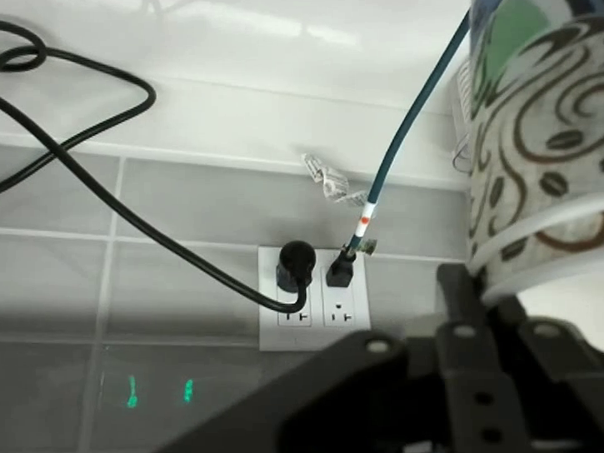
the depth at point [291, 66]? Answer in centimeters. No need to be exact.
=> about 70 cm
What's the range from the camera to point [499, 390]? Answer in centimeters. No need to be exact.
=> about 10 cm
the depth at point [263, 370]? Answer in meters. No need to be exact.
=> about 0.59 m
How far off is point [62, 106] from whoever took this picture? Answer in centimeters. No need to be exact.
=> about 67 cm
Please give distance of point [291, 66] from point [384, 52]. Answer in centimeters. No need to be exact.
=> about 11 cm
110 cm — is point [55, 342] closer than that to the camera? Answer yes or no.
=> yes
